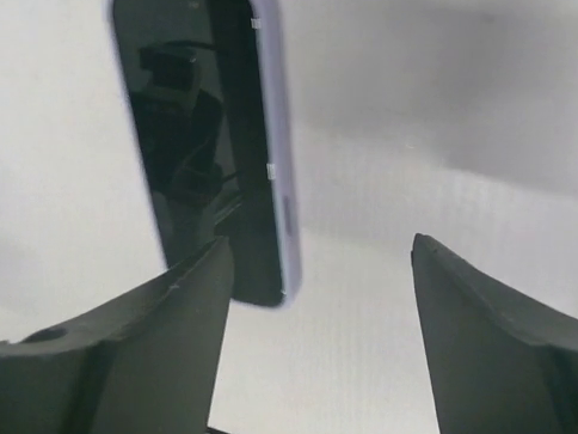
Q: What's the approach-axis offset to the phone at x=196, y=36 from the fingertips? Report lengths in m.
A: 0.078 metres
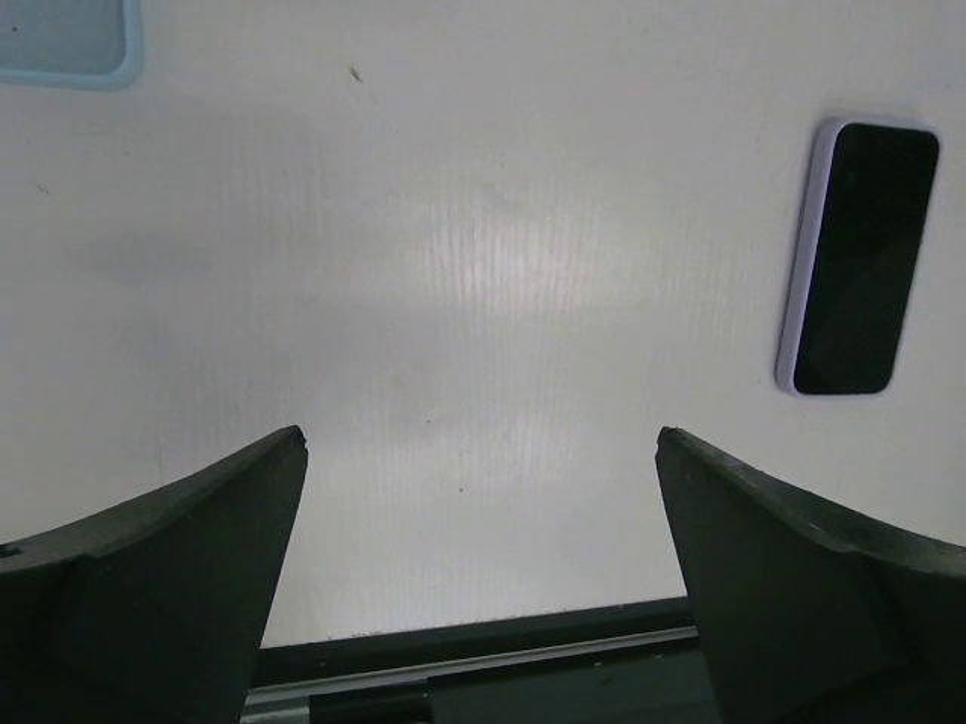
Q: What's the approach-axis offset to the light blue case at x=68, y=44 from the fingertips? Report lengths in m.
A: 0.147 metres
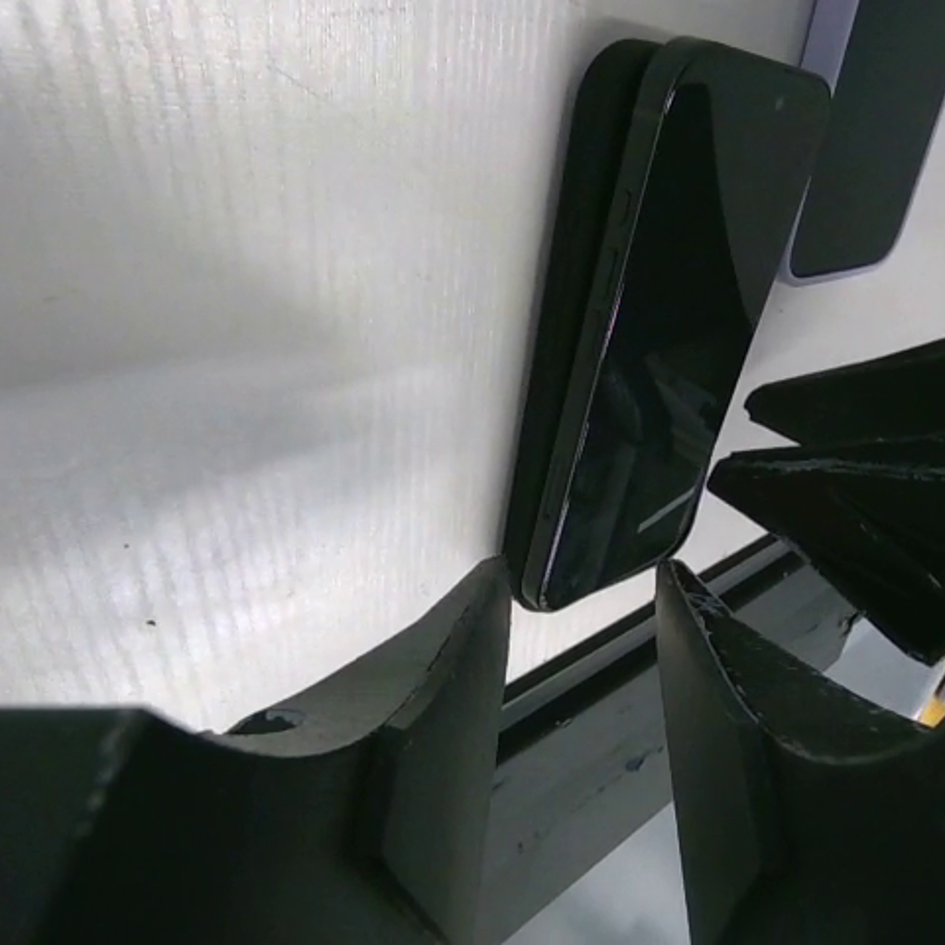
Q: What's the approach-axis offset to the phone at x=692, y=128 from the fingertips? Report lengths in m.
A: 0.081 metres
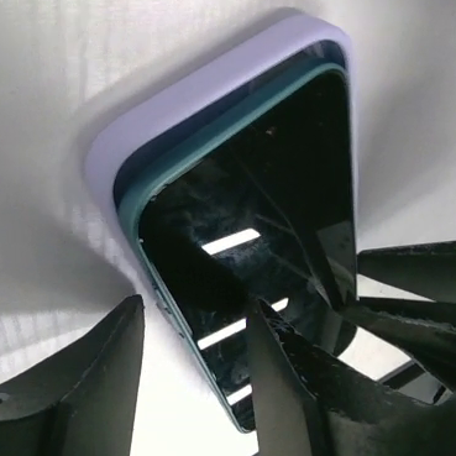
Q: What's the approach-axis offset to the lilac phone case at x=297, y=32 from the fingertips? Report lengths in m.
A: 0.031 metres
